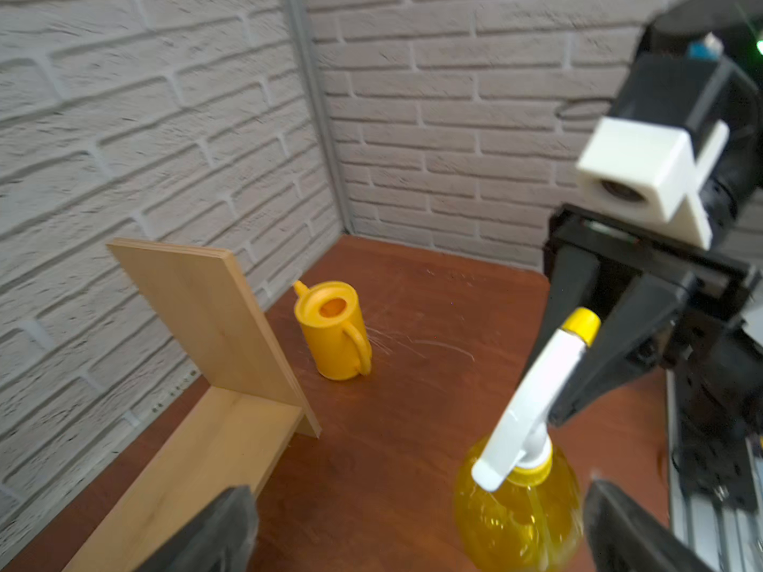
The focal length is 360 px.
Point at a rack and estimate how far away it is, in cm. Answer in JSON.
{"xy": [183, 462], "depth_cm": 42.4}
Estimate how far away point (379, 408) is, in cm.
53.9
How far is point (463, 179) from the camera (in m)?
0.744
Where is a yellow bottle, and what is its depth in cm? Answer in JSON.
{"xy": [517, 522], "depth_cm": 18.5}
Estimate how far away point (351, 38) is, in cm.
67.5
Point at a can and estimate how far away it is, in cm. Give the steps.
Position in the image: (333, 333)
Endpoints: (320, 283), (345, 380)
Span in pixels = sqrt((345 - 320)^2 + (380 - 283)^2) = 100 px
True span: about 14.8 cm
Distance = focal length * true span / span in pixels = 360 * 14.8 / 100 = 53.3 cm
